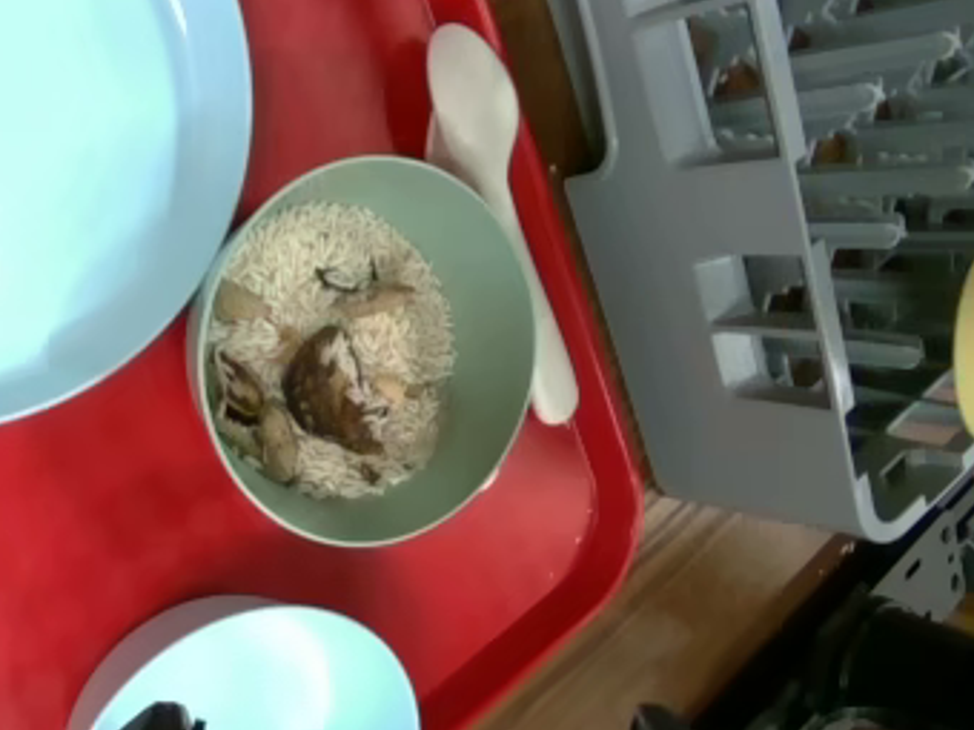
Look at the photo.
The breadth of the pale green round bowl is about 0.12 meters.
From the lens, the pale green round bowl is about 0.30 meters away.
